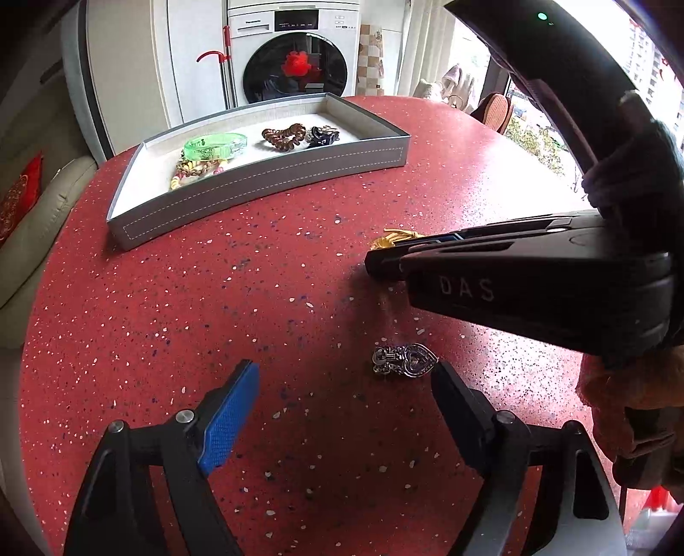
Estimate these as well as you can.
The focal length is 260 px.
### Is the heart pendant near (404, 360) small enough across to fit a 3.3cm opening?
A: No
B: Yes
B

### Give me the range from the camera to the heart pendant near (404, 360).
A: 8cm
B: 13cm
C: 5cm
B

